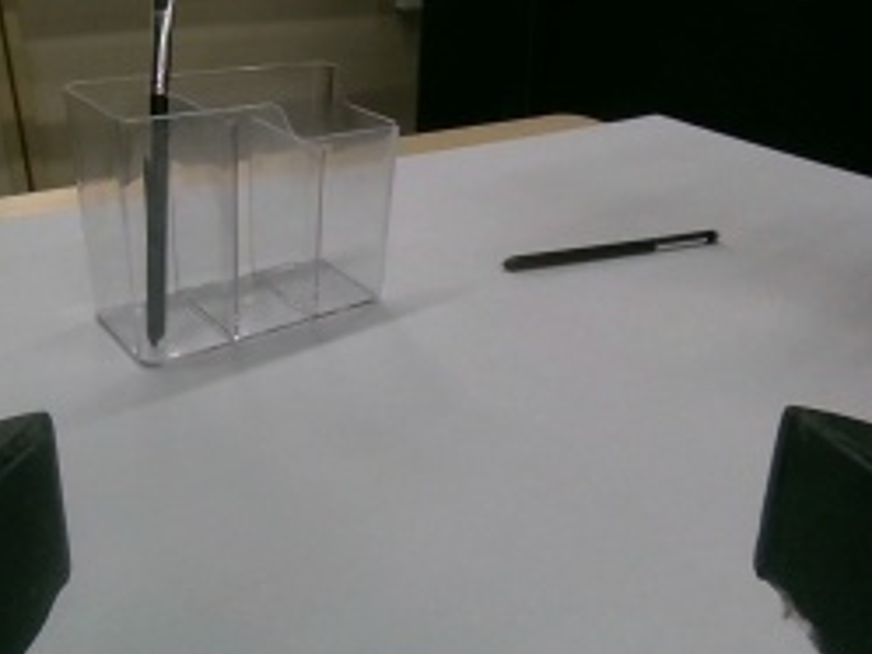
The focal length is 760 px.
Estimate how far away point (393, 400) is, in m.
0.304
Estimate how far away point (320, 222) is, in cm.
32.4
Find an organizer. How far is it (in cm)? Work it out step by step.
Pixel: (271, 173)
Endpoints: (84, 225), (391, 198)
Size in pixels = sqrt((391 - 84)**2 + (225 - 198)**2) = 308 px
Physical size ~ 13.2 cm
Distance = focal length * physical size / size in pixels = 760 * 13.2 / 308 = 32.6 cm
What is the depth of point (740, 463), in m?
0.281
